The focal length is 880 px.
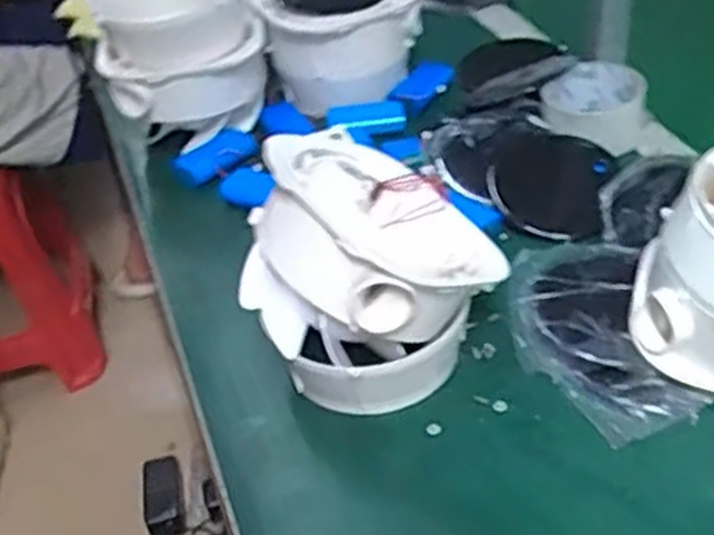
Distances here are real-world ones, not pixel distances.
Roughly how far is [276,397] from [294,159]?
14.8cm

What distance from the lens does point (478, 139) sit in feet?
2.448

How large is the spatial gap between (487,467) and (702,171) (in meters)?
0.218

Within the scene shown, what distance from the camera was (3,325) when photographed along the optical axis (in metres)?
1.634

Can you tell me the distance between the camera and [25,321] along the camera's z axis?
5.355 ft

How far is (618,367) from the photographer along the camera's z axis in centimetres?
52.8

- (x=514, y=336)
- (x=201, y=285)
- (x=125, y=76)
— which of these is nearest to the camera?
(x=514, y=336)

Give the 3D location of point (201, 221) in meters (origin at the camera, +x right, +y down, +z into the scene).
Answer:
(-0.128, -0.038, 0.743)

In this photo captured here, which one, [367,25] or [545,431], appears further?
[367,25]

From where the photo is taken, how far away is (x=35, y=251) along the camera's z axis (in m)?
1.628

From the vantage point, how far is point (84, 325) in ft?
5.595

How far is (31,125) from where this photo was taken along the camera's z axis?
160.7 cm

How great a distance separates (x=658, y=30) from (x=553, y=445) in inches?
47.50

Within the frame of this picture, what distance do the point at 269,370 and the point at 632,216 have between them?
286 millimetres

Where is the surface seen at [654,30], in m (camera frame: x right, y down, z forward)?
(0.519, -0.414, 1.513)

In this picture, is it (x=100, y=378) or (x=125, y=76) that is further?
(x=100, y=378)

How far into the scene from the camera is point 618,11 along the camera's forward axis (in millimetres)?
762

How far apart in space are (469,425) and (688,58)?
1216mm

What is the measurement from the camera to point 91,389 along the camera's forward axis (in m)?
1.803

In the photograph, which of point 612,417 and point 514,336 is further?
point 514,336

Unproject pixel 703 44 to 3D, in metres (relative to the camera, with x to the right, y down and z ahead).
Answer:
(0.601, -0.387, 1.496)

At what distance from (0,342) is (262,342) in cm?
123.4

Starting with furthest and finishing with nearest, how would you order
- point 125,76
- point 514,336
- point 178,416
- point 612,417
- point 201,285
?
point 178,416, point 125,76, point 201,285, point 514,336, point 612,417
